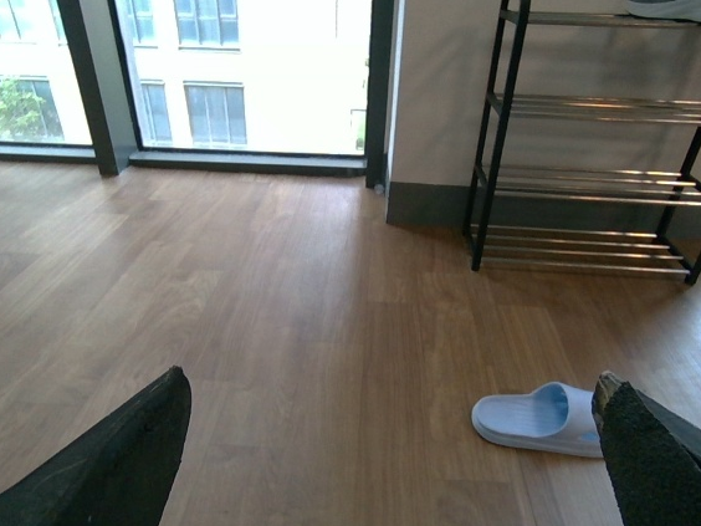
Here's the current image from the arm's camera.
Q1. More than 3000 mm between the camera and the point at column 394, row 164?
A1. No.

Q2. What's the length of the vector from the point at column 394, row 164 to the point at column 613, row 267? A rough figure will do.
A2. 562 mm.

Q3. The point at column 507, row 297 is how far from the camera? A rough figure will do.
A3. 1027 mm.

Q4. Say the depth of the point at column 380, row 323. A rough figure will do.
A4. 944 mm.

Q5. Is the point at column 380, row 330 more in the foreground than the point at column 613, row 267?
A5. Yes.

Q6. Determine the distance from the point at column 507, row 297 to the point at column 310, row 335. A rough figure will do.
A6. 420 mm.

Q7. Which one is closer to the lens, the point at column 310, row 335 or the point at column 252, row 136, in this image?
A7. The point at column 310, row 335.

